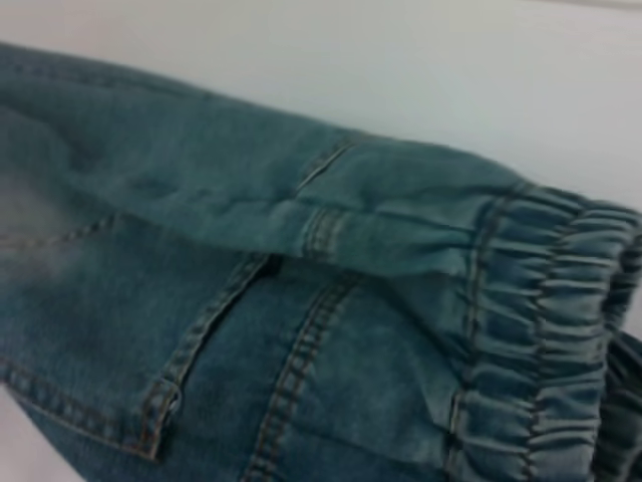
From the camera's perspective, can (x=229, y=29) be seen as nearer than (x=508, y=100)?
No

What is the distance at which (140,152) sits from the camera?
32.7 cm

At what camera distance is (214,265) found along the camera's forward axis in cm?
29.0

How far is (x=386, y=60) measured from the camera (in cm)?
31.8

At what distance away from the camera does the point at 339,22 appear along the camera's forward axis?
340 millimetres

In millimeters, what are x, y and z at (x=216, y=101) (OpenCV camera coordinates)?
(-61, -76, 332)

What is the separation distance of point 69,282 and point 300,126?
0.455 feet

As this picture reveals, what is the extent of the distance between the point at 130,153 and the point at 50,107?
2.35 inches

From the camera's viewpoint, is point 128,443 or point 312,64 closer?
point 128,443

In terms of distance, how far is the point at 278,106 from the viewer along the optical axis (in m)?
0.326

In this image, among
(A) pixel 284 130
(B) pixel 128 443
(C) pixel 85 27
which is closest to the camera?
(B) pixel 128 443

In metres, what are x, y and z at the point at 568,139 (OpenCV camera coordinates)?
(0.106, -0.045, 0.269)

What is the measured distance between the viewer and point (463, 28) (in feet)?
1.024

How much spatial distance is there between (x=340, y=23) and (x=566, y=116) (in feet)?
0.445

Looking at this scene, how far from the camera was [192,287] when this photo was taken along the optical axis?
287 millimetres

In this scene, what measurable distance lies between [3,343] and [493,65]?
270 mm

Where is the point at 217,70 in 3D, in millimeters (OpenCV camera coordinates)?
(-63, -99, 351)

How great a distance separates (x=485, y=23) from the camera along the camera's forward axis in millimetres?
310

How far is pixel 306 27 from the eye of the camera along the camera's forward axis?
346mm

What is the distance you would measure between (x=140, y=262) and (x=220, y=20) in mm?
162

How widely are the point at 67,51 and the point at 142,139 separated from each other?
0.121 meters

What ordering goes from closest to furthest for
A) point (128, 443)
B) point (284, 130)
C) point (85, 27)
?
point (128, 443) → point (284, 130) → point (85, 27)

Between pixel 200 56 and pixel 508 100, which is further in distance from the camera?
pixel 200 56
